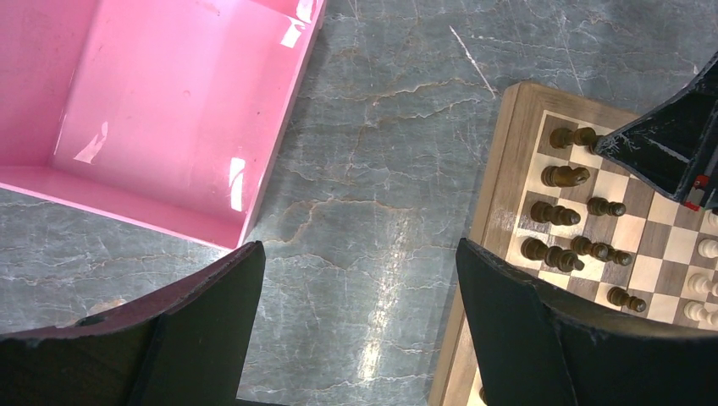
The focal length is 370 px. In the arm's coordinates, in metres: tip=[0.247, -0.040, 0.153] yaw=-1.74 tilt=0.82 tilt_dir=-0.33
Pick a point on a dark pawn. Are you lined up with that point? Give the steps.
Dark pawn: pixel (619, 298)
Where the gripper would land if lowered straight down: (331, 214)
Offset right in the picture ≈ 0.238 m
Offset up in the picture ≈ -0.074 m
Picture right, in the arm's axes = (cos(yaw), sin(yaw)) = (cos(-1.74), sin(-1.74)) = (-0.168, -0.986)
Picture up, in the arm's axes = (-sin(yaw), cos(yaw)) = (0.986, -0.168)
Move = offset right · picture right + offset up · picture up = 0.238 · (-0.168, -0.986) + (-0.074) · (0.986, -0.168) = (-0.113, -0.222) m
Target = tip + move = (0.247, -0.040) + (-0.113, -0.222) = (0.134, -0.262) m
Length of the move = √((-0.113)² + (-0.222)²) = 0.249 m
Lined up (within 0.02 m)? 0.249 ≥ 0.02, so no
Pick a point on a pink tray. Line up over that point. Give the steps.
Pink tray: pixel (151, 84)
Where the gripper would land if lowered straight down: (331, 214)
Offset right in the picture ≈ -0.126 m
Offset up in the picture ≈ 0.095 m
Picture right, in the arm's axes = (cos(yaw), sin(yaw)) = (cos(-1.74), sin(-1.74)) = (-0.168, -0.986)
Picture up, in the arm's axes = (-sin(yaw), cos(yaw)) = (0.986, -0.168)
Move = offset right · picture right + offset up · picture up = -0.126 · (-0.168, -0.986) + 0.095 · (0.986, -0.168) = (0.115, 0.108) m
Target = tip + move = (0.247, -0.040) + (0.115, 0.108) = (0.362, 0.068) m
Length of the move = √(0.115² + 0.108²) = 0.158 m
Lined up before the move (within 0.02 m)? 0.158 ≥ 0.02, so no
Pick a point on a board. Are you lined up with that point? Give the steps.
Board: pixel (659, 232)
Where the gripper would land if lowered straight down: (331, 214)
Offset right in the picture ≈ 0.282 m
Offset up in the picture ≈ -0.020 m
Picture right, in the arm's axes = (cos(yaw), sin(yaw)) = (cos(-1.74), sin(-1.74)) = (-0.168, -0.986)
Picture up, in the arm's axes = (-sin(yaw), cos(yaw)) = (0.986, -0.168)
Move = offset right · picture right + offset up · picture up = 0.282 · (-0.168, -0.986) + (-0.020) · (0.986, -0.168) = (-0.067, -0.275) m
Target = tip + move = (0.247, -0.040) + (-0.067, -0.275) = (0.180, -0.315) m
Length of the move = √((-0.067)² + (-0.275)²) = 0.283 m
Lined up (within 0.02 m)? 0.283 ≥ 0.02, so no
